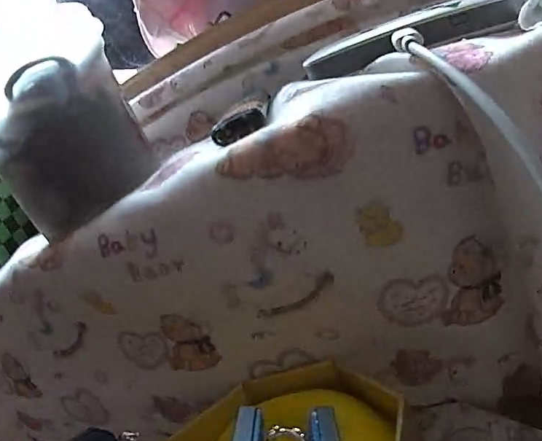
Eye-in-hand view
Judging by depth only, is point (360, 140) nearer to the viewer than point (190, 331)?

yes

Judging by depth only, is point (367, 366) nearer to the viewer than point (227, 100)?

yes

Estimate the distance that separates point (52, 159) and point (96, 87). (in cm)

around 4.1 centimeters

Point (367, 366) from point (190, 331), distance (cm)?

around 8.1 centimeters

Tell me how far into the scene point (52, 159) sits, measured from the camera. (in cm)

around 19.3 centimeters

